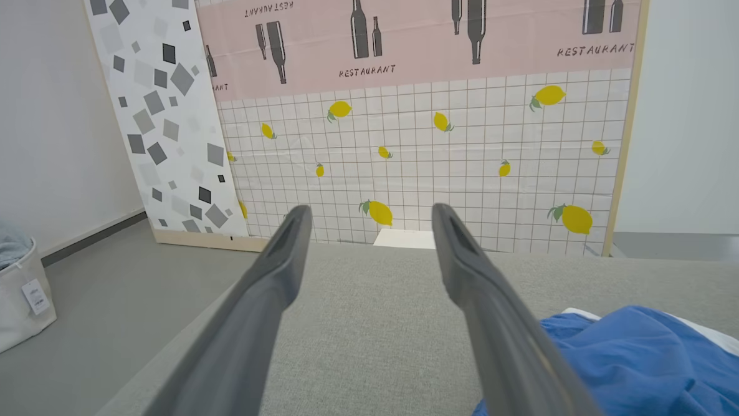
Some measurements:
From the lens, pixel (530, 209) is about 93.1 centimetres away.
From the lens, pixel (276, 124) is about 103.3 centimetres away.
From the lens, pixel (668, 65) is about 84.1 centimetres away.
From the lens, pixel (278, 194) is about 114.6 centimetres away.
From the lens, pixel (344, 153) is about 101.3 centimetres away.
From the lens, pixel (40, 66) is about 120.0 centimetres away.
